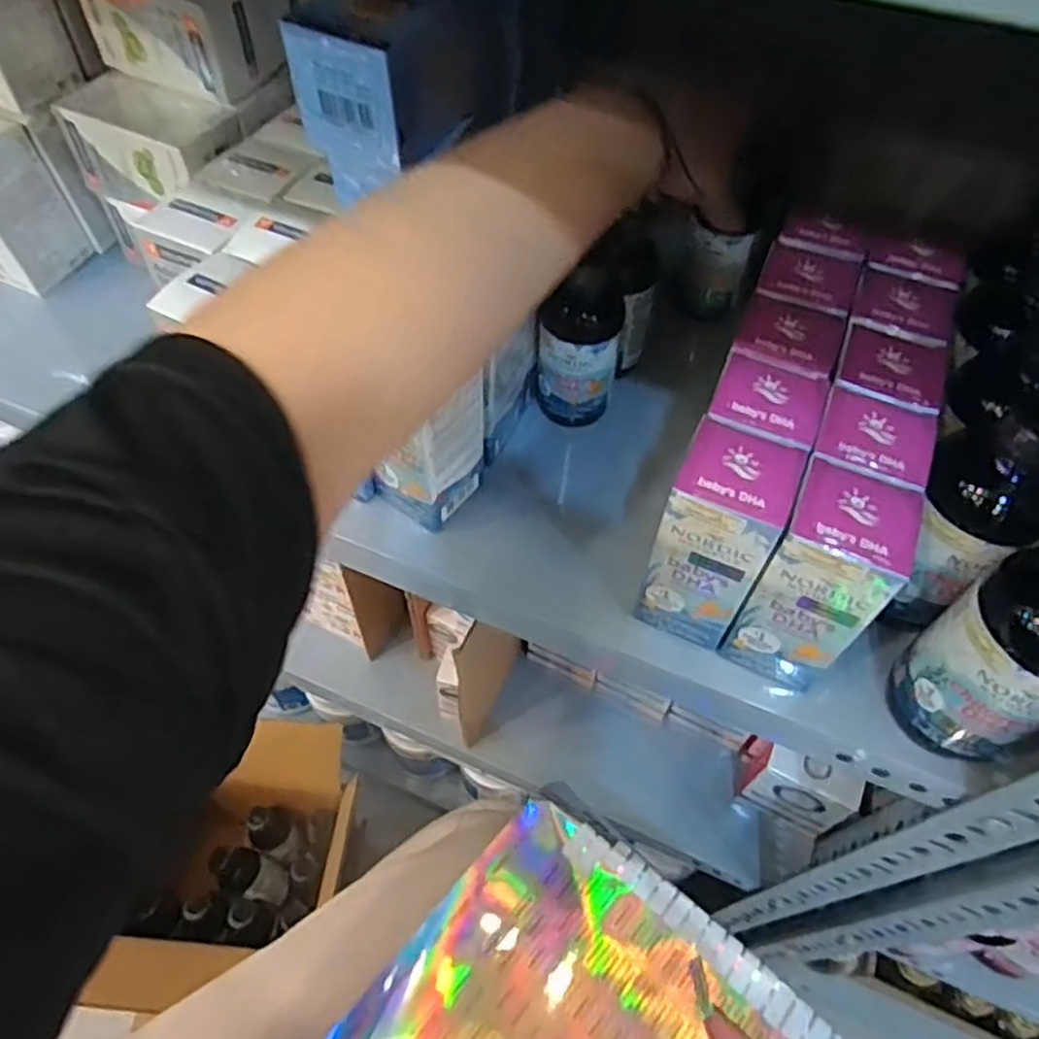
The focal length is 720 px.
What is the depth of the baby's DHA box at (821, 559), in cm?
33.3
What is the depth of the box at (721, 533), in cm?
34.3
